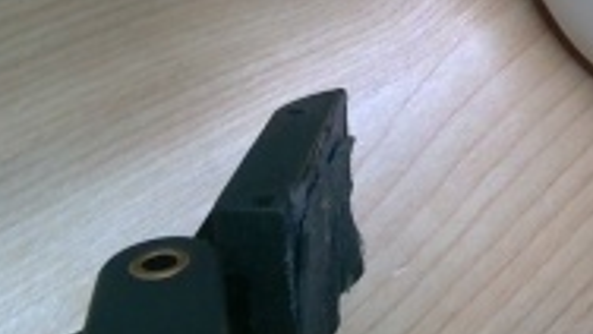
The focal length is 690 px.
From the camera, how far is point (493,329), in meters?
0.149 m from the camera.

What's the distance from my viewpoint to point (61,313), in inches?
Roughly 5.6 in.

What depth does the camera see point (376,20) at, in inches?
Roughly 6.7 in.

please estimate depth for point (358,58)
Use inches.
I'd estimate 6.6 in.

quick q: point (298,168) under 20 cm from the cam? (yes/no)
yes

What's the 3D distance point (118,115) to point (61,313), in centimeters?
Somewhere around 4.2 cm.

